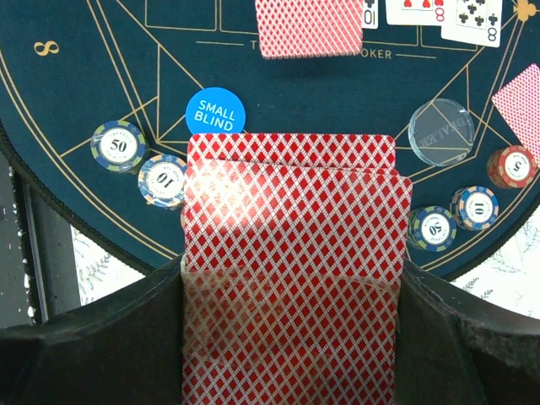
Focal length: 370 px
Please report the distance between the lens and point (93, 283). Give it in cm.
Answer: The camera is 31.0 cm from point (93, 283).
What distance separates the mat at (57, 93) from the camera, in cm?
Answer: Roughly 30.1 cm from the viewpoint.
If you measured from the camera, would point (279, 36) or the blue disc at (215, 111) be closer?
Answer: Pretty sure it's point (279, 36).
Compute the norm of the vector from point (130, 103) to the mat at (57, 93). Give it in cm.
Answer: About 5.4 cm, straight-line.
